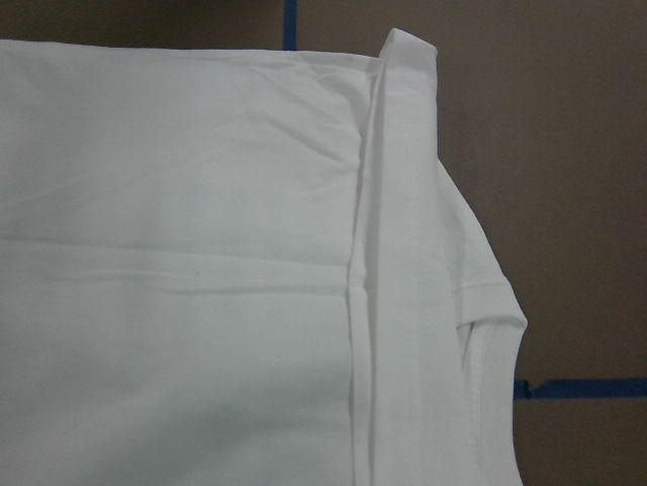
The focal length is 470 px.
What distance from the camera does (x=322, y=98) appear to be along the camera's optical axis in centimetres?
32.0

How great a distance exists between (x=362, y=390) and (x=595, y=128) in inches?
10.33

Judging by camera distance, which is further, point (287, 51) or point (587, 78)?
point (587, 78)

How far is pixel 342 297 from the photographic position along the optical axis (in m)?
0.264

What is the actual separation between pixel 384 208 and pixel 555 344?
12.4 centimetres

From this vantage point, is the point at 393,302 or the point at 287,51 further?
the point at 287,51

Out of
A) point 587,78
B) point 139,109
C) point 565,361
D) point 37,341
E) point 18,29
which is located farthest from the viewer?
point 587,78

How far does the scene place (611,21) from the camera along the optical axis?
0.403m

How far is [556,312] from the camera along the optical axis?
0.274 meters

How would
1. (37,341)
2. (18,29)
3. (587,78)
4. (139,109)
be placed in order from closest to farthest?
(37,341), (139,109), (18,29), (587,78)

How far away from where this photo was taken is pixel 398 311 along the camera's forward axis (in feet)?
0.845

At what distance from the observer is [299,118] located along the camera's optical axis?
1.025 feet

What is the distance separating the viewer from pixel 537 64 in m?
0.368

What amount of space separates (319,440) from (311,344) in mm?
47

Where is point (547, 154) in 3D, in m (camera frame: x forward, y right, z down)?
(0.327, 0.156, -0.061)

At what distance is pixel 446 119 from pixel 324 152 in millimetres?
96

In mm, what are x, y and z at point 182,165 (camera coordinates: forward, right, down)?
(289, -88, -47)

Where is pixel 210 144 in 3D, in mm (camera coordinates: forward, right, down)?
(298, -73, -62)

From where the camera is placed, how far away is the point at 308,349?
0.808ft

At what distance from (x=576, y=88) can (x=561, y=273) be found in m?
0.164

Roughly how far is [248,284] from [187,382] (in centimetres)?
6.0

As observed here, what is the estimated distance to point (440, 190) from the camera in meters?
0.302
